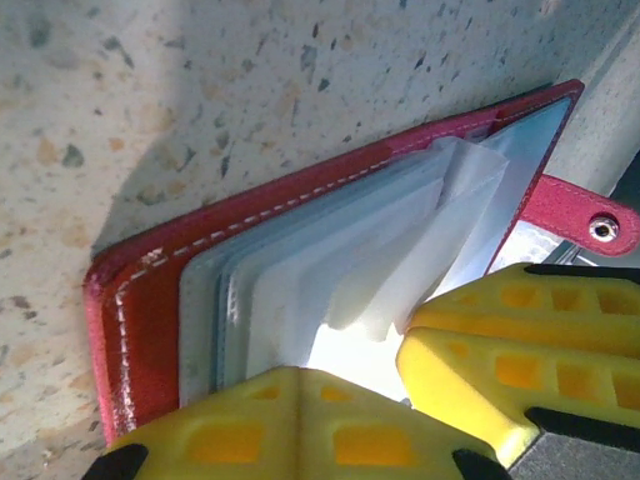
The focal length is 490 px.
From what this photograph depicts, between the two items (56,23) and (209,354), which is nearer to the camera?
(56,23)

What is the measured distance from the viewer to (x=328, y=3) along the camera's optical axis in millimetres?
61

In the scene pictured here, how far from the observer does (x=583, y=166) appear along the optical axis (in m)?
0.303

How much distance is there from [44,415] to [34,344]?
0.014m

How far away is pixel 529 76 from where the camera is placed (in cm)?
13.6

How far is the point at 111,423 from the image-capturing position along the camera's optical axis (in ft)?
0.227

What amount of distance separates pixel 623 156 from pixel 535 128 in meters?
0.385

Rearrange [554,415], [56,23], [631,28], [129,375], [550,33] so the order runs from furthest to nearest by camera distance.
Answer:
[631,28] → [550,33] → [554,415] → [129,375] → [56,23]

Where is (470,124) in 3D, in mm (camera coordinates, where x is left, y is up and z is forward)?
(-34, 26, 110)

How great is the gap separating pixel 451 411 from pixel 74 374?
0.088 metres

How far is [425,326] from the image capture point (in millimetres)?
132

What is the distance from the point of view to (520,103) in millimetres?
129

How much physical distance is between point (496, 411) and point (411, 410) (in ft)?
0.131

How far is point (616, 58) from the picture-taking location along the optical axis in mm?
209

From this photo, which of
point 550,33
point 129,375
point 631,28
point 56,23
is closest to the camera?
point 56,23

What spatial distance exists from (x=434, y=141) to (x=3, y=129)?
3.14 inches

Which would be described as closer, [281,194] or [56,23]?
[56,23]

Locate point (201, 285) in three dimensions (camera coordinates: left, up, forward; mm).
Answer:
(16, -6, 65)

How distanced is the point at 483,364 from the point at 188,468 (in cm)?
7.9

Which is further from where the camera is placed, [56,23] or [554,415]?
[554,415]

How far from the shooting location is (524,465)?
105 millimetres

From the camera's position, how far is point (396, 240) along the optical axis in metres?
0.101

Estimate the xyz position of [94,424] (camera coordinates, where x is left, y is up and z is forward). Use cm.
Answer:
(3.4, -2.8, 7.2)
